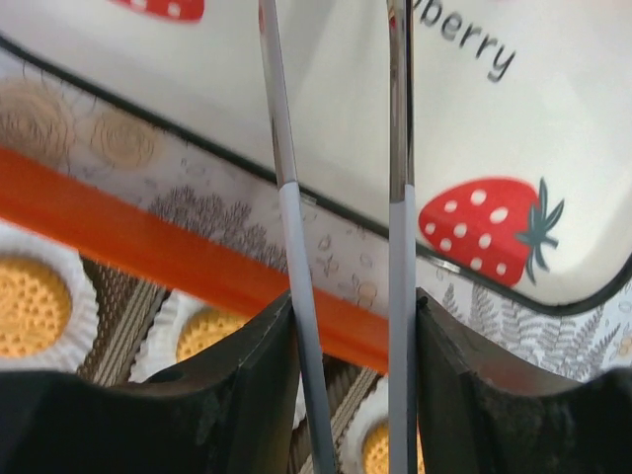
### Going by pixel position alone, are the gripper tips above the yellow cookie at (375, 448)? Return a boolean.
True.

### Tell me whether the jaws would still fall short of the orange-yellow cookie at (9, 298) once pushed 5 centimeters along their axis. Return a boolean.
False

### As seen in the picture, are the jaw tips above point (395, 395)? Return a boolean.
True.

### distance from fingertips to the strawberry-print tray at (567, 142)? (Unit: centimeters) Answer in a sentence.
Measured from the fingertips, the strawberry-print tray at (567, 142) is 15.5 centimeters away.

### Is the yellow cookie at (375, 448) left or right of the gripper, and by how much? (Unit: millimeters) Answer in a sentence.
Measured left/right from the fingertips, the yellow cookie at (375, 448) sits 11 millimeters to the right.

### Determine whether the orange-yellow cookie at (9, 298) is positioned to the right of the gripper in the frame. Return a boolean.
False

